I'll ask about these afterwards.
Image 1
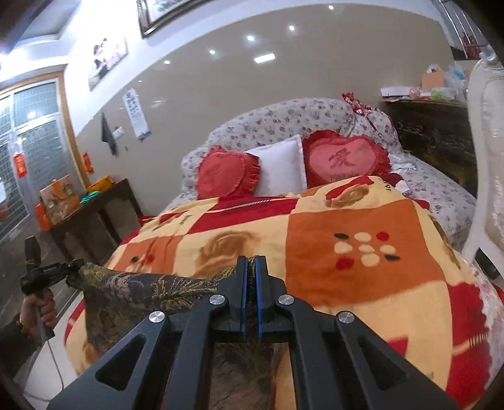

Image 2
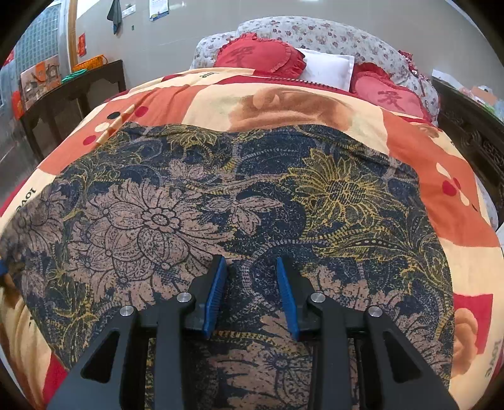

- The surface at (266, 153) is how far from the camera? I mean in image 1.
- 36.5 inches
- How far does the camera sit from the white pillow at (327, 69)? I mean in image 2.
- 22.6 inches
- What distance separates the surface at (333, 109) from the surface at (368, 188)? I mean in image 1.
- 24.8 inches
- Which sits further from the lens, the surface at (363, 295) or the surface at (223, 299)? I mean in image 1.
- the surface at (363, 295)
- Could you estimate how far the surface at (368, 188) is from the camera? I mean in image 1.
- 18.7 inches
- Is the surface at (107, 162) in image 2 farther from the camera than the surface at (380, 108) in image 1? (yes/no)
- no
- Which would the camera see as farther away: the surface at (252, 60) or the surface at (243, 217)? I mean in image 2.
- the surface at (252, 60)
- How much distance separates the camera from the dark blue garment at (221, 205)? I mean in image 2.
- 5.9 inches
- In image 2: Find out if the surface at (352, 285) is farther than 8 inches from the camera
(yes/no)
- no
